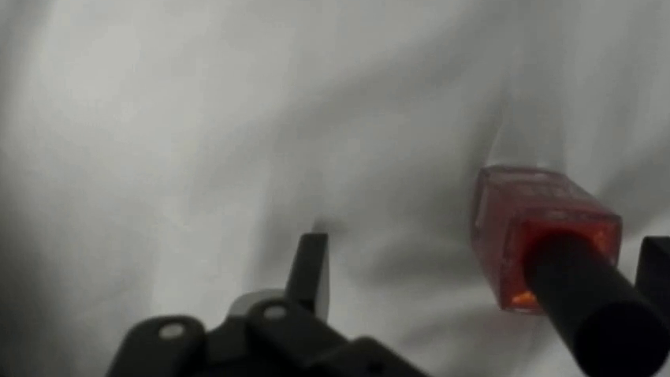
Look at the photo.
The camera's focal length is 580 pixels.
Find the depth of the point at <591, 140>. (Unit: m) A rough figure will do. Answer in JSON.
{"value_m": 0.17}

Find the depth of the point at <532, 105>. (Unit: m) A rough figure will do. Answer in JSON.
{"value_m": 0.17}

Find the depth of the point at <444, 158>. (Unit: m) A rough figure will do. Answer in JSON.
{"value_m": 0.17}

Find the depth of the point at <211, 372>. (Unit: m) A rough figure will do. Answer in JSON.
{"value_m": 0.11}

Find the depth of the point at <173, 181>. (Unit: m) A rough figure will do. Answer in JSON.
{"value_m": 0.18}

